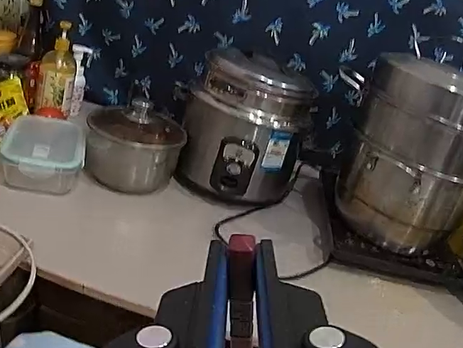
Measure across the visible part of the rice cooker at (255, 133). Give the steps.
Actual size ≈ 23.0 cm
Endpoints: (185, 112), (301, 147)
Size in the image = √((301 − 185)² + (147 − 112)²) = 121 px
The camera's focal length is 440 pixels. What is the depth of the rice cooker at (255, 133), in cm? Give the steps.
Depth = focal length × actual size ÷ size in the image = 440 × 23.0 ÷ 121 = 83.6 cm
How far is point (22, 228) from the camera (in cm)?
57.8
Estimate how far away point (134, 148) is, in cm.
73.1
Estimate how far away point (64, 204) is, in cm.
67.2
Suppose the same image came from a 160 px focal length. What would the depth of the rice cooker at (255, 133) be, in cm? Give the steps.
Depth = focal length × actual size ÷ size in the image = 160 × 23.0 ÷ 121 = 30.4 cm
